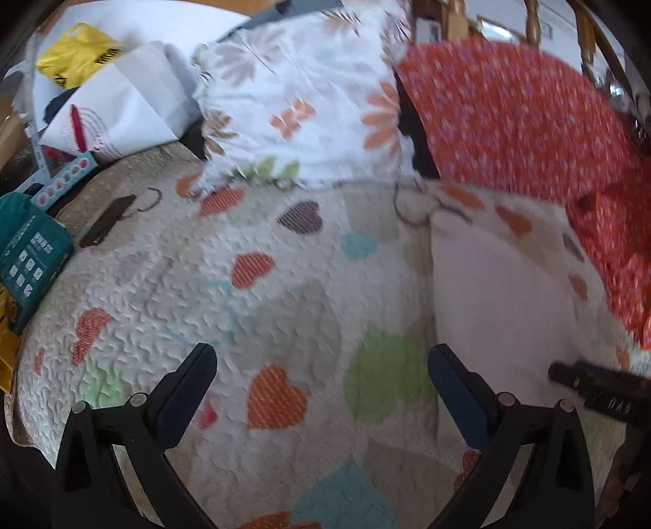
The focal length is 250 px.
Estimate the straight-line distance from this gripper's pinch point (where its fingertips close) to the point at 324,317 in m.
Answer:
0.125

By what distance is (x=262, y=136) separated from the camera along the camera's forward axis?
0.394m

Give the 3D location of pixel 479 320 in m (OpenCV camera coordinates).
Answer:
(0.141, 0.044, 0.189)

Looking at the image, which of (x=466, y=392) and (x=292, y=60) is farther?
(x=292, y=60)

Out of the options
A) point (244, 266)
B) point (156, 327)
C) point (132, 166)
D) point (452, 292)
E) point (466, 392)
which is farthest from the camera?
point (132, 166)

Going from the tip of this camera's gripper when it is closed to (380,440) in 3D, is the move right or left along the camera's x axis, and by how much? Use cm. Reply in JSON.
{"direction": "right", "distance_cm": 4.7}

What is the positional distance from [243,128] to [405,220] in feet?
1.102

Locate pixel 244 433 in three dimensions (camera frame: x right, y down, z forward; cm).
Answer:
(-6.4, 13.4, 16.9)

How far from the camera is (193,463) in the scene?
14.1 centimetres

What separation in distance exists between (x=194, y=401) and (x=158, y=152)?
0.709m

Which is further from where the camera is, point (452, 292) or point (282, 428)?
point (452, 292)

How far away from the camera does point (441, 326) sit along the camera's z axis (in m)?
0.194

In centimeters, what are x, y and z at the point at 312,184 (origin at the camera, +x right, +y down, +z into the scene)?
(-1.7, -15.3, 42.3)

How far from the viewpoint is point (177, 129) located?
19.74 inches

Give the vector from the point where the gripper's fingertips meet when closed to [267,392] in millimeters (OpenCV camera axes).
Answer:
(-48, 71, 65)

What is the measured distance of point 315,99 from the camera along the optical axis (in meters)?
0.355

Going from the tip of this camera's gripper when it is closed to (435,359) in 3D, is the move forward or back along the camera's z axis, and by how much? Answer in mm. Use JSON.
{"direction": "back", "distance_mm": 34}

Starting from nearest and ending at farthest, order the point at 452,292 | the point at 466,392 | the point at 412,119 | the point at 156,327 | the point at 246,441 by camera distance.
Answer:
1. the point at 466,392
2. the point at 246,441
3. the point at 452,292
4. the point at 156,327
5. the point at 412,119

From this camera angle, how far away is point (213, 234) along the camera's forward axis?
35.2 cm

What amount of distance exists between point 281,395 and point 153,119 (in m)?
0.677

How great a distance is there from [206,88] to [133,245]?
37.4 centimetres

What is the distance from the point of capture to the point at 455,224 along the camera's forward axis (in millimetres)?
285

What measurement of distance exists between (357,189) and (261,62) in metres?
0.318

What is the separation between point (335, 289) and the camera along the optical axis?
0.281m

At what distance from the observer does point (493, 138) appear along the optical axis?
386 mm

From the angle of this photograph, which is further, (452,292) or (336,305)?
(336,305)

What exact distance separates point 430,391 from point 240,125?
1.653 feet
